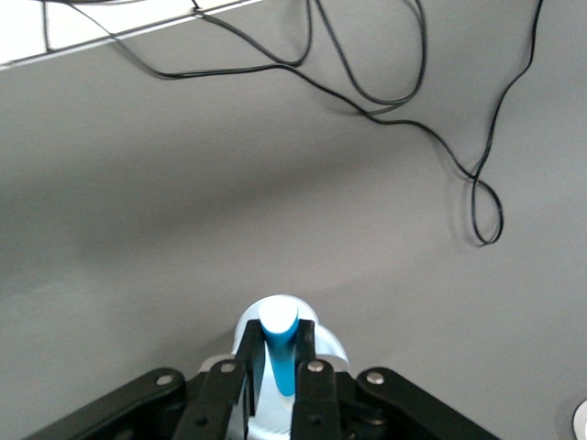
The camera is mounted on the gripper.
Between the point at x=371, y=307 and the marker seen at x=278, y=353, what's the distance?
9.4 inches.
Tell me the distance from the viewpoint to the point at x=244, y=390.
4.6 inches.
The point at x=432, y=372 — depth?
15.0 inches.
